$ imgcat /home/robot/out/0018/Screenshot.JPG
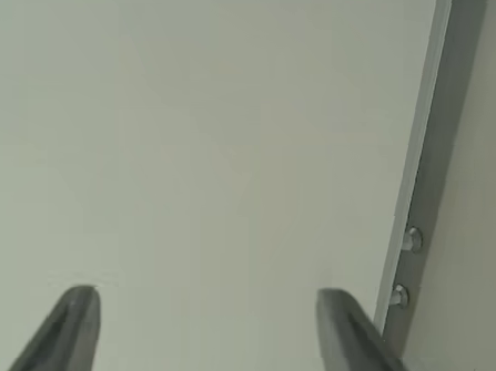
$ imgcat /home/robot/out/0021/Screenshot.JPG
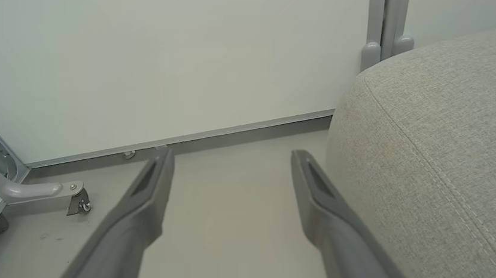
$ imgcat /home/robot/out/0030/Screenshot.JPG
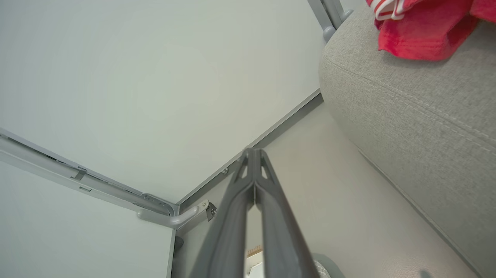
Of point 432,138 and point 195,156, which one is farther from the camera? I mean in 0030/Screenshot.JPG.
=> point 195,156
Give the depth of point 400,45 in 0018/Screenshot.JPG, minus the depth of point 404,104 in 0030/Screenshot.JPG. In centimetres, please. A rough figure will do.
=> 49cm
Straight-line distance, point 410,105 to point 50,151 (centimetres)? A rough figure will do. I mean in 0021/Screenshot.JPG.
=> 85cm
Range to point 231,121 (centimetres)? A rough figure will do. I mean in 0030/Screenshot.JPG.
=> 71cm
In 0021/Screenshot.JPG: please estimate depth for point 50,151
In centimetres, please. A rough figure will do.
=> 77cm
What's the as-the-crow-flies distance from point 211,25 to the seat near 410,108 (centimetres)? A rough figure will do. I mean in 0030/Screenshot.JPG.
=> 51cm
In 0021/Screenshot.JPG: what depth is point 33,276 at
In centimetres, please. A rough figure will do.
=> 61cm
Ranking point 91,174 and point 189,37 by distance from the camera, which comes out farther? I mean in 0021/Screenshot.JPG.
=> point 91,174
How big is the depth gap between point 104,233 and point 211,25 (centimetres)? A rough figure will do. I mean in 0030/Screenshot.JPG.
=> 8cm
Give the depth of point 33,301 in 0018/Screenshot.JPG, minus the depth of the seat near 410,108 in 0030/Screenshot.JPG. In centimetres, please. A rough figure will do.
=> 49cm
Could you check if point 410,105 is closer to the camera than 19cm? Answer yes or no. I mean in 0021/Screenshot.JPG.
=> no
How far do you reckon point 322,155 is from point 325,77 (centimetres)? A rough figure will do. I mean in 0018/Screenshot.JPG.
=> 10cm
